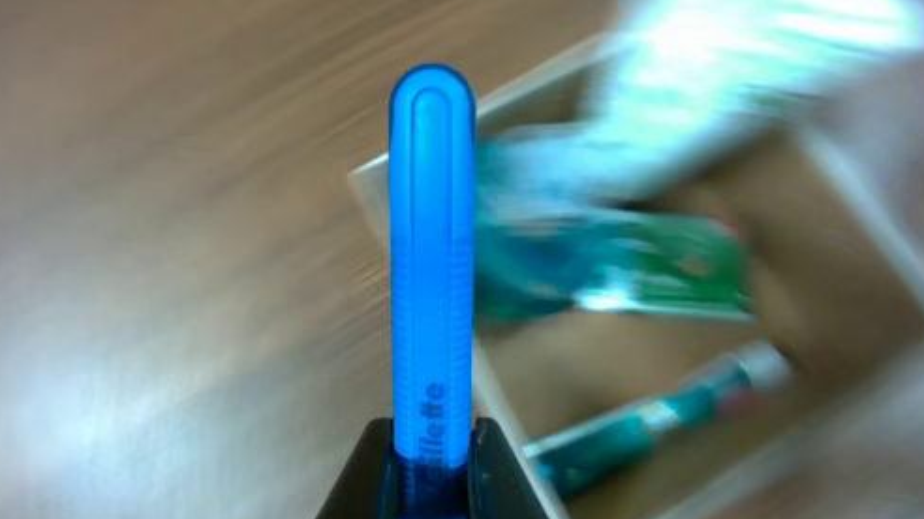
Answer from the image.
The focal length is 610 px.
Q1. Width of the small green pack please. Tell me briefly.
A1. Best guess: 53 mm.

Q2. What is the true length of the small green pack, not its size in pixels? Tell me briefly.
A2. Somewhere around 84 mm.

Q3. In this picture, how far from the camera is the small green pack? Tell me briefly.
A3. 324 mm from the camera.

